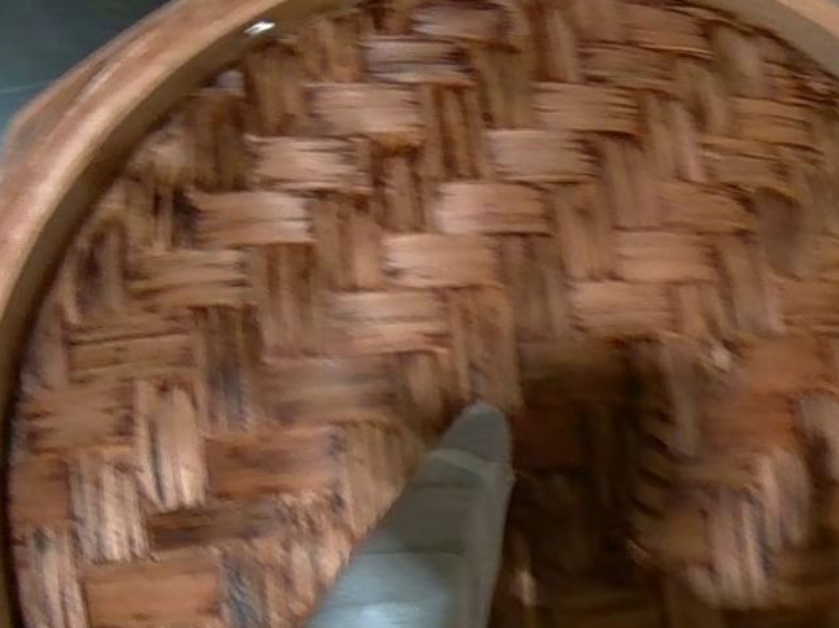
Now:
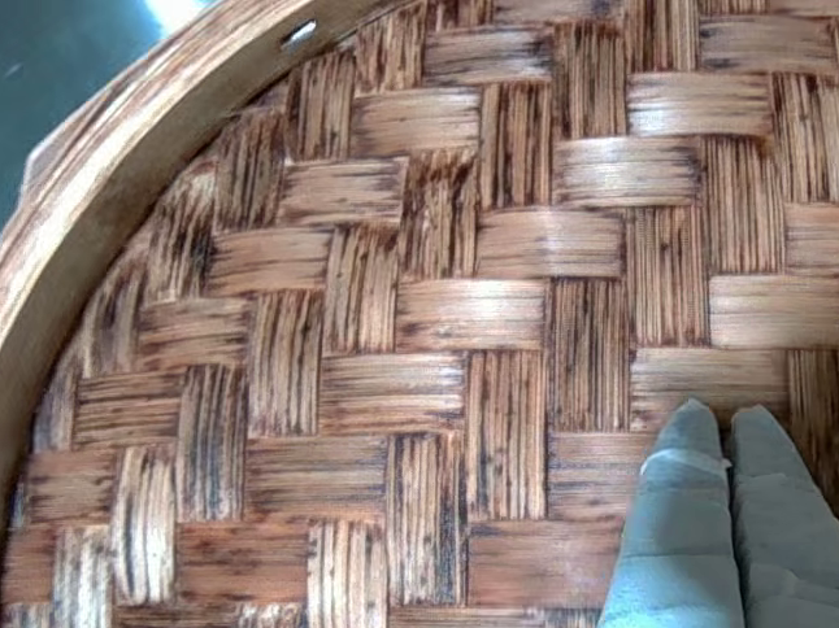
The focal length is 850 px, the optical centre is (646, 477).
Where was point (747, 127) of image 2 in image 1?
[624, 127]
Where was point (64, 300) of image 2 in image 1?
[49, 253]
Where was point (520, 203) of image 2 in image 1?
[467, 177]
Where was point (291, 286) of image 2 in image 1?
[282, 240]
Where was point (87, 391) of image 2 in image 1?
[81, 334]
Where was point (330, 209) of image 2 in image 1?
[302, 178]
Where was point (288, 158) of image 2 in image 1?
[252, 135]
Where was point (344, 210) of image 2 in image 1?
[316, 179]
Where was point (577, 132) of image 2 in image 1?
[500, 125]
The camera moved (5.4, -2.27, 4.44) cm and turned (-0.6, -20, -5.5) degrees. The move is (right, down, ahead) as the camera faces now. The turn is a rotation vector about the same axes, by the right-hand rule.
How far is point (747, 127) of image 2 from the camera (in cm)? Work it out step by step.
Same point in image 1: (624, 127)
Lens distortion: small
Corrected for the turn = (624, 127) rotated by (0.6, 20, 5.5) degrees = (969, 109)
Shift in x = 969 - 747 = 222 px
Pixels from centre = 969 - 646 = 323 px
Depth = (focal length * move right - pixels from centre * move ahead) / shift = (850 * 5.4 - 323 * 4.44) / 222 = (4590 - 1434.12) / 222 = 3155.88 / 222 = 14.2 cm
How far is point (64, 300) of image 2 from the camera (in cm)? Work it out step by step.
Same point in image 1: (49, 253)
Lens distortion: small
Corrected for the turn = (49, 253) rotated by (0.6, 20, 5.5) degrees = (435, 243)
Shift in x = 435 - 64 = 371 px
Pixels from centre = 435 - 646 = -211 px
Depth = (focal length * move right - pixels from centre * move ahead) / shift = (850 * 5.4 - (-211) * 4.44) / 371 = (4590 - (-936.84)) / 371 = 5526.84 / 371 = 14.9 cm
